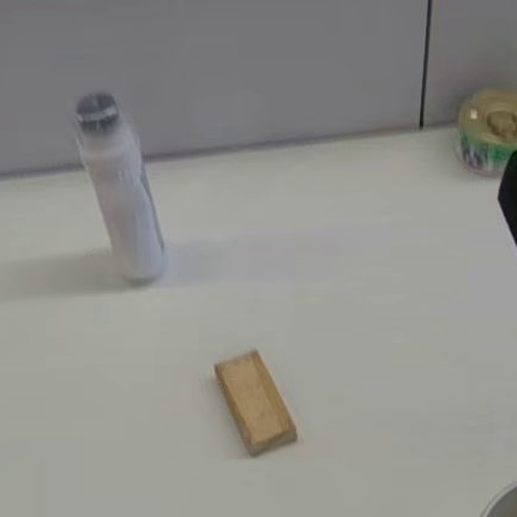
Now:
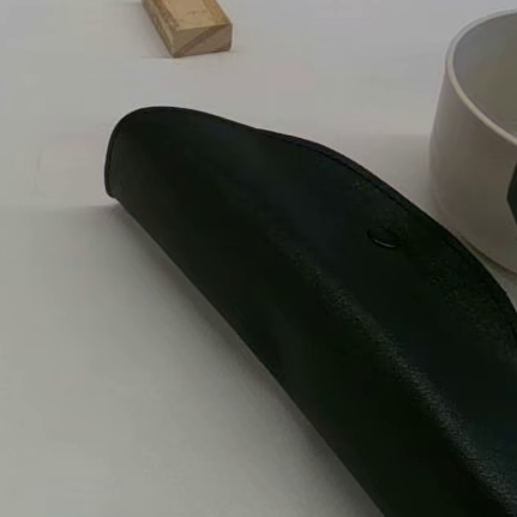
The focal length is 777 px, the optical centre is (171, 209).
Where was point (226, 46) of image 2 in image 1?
[293, 438]
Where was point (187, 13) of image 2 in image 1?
[257, 417]
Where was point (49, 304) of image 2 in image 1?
out of view
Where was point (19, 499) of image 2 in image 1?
out of view
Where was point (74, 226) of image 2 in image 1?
out of view
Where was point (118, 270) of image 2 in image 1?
out of view
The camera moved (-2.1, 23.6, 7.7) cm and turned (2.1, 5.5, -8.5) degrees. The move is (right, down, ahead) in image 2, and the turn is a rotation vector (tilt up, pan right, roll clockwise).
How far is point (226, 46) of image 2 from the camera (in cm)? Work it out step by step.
Match in image 1: (293, 438)
Lens distortion: small
Corrected for the turn = (293, 438) rotated by (-2.1, -5.5, 8.5) degrees = (181, 477)
Disparity in y = 477 − 46 = 431 px
Pixels from centre = 477 − 209 = 268 px
Depth = (focal length × move down − pixels from centre × move ahead) / disparity = (777 × 23.6 − 268 × 7.7) / 431 = (18337.2 − 2063.6) / 431 = 16273.6 / 431 = 37.8 cm
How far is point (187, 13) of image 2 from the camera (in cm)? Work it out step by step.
Match in image 1: (257, 417)
Lens distortion: small
Corrected for the turn = (257, 417) rotated by (-2.1, -5.5, 8.5) degrees = (149, 452)
Disparity in y = 452 − 13 = 439 px
Pixels from centre = 452 − 209 = 243 px
Depth = (focal length × move down − pixels from centre × move ahead) / disparity = (777 × 23.6 − 243 × 7.7) / 439 = (18337.2 − 1871.1) / 439 = 16466.1 / 439 = 37.5 cm
